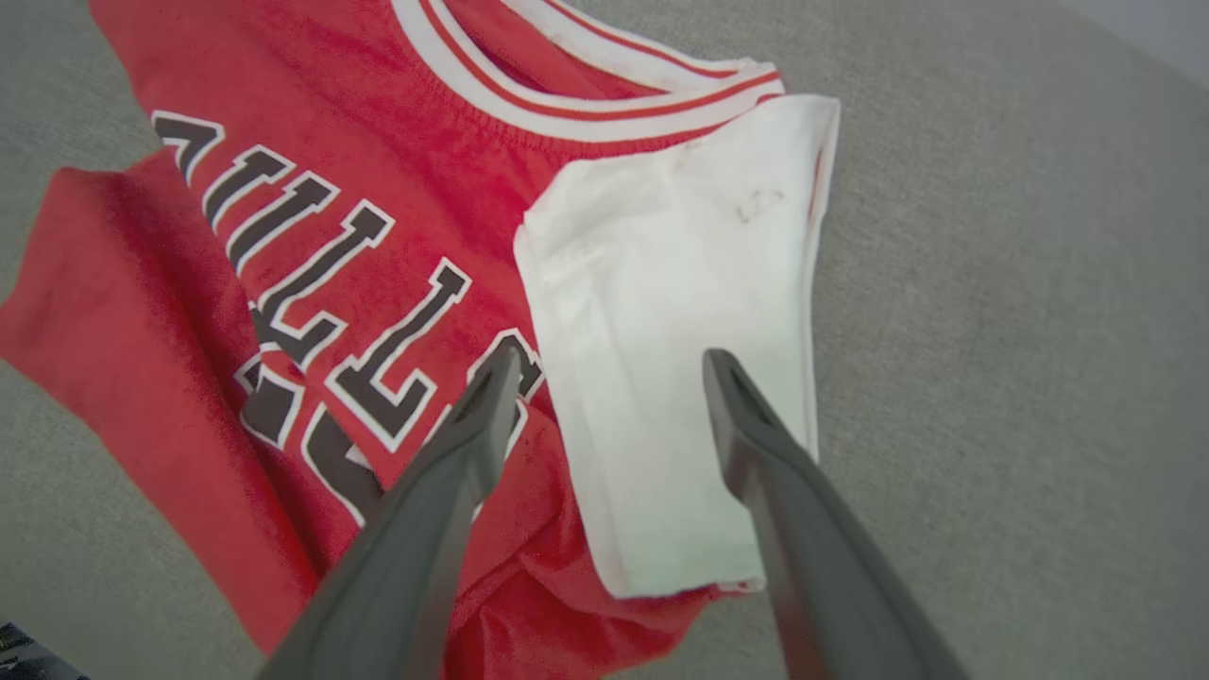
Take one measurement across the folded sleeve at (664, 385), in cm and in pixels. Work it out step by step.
Actual size ≈ 13.6 cm
Opposite edges: (651, 596), (679, 144)
Size in the image = sqrt((679 - 651)^2 + (596 - 144)^2) = 453 px
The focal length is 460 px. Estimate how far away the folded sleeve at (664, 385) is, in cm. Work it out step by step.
Depth = focal length * actual size / size in the image = 460 * 13.6 / 453 = 13.8 cm
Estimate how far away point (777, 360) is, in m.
0.130
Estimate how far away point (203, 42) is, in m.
0.146
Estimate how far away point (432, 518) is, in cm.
7.0
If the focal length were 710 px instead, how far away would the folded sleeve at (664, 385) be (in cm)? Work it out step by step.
Depth = focal length * actual size / size in the image = 710 * 13.6 / 453 = 21.3 cm
